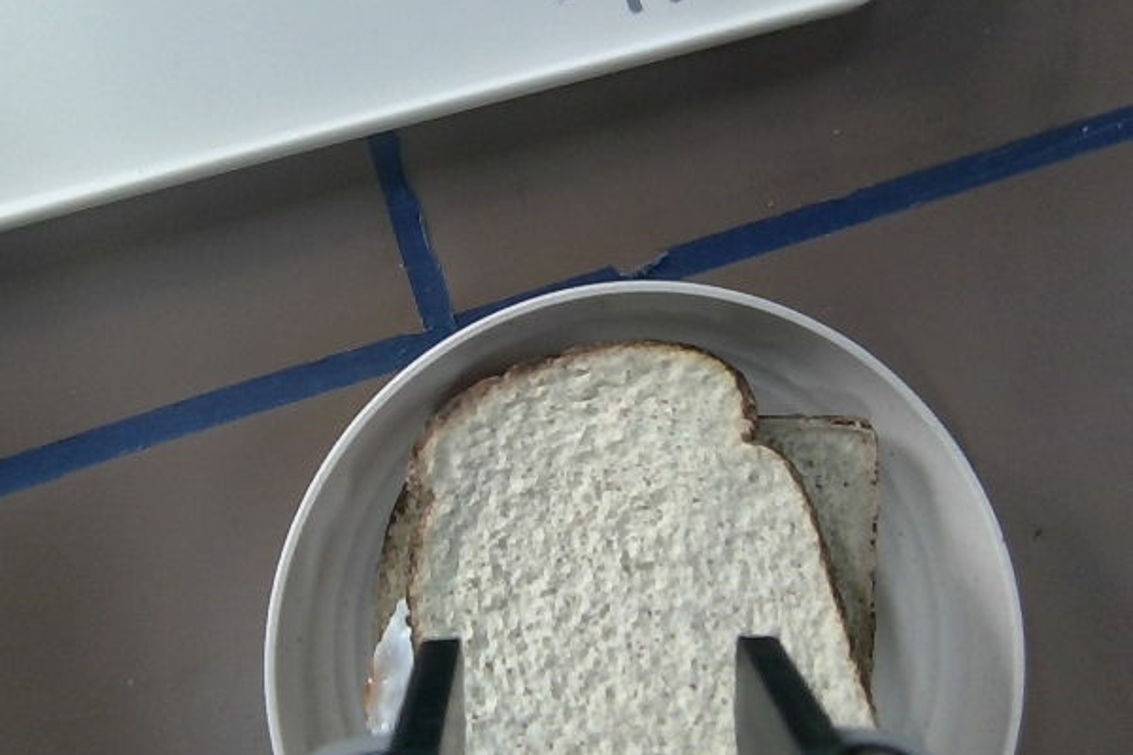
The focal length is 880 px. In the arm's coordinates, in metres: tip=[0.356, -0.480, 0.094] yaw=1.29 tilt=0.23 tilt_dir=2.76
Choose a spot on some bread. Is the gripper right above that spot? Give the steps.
Bread: at (624, 557)
Where the gripper would land: (579, 637)
Gap right in the image ≈ 0.011 m
Gap up in the image ≈ 0.018 m
Image right, in the arm's axes = (cos(yaw), sin(yaw)) = (cos(1.29), sin(1.29)) = (0.277, 0.961)
Image up, in the arm's axes = (-sin(yaw), cos(yaw)) = (-0.961, 0.277)
Move = gap right · image right + gap up · image up = 0.011 · (0.277, 0.961) + 0.018 · (-0.961, 0.277) = (-0.014, 0.016) m
Goal = tip + move = (0.356, -0.480) + (-0.014, 0.016) = (0.342, -0.464) m
Length of the move = √((-0.014)² + 0.016²) = 0.021 m
Lined up (within 0.02 m)? 0.021 ≥ 0.02, so no
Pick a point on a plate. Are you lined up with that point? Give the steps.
Plate: at (333, 580)
Where the gripper would land: (579, 637)
Gap right in the image ≈ -0.064 m
Gap up in the image ≈ 0.011 m
Image right, in the arm's axes = (cos(yaw), sin(yaw)) = (cos(1.29), sin(1.29)) = (0.277, 0.961)
Image up, in the arm's axes = (-sin(yaw), cos(yaw)) = (-0.961, 0.277)
Move = gap right · image right + gap up · image up = -0.064 · (0.277, 0.961) + 0.011 · (-0.961, 0.277) = (-0.028, -0.058) m
Goal = tip + move = (0.356, -0.480) + (-0.028, -0.058) = (0.328, -0.538) m
Length of the move = √((-0.028)² + (-0.058)²) = 0.064 m
Lined up (within 0.02 m)? 0.064 ≥ 0.02, so no
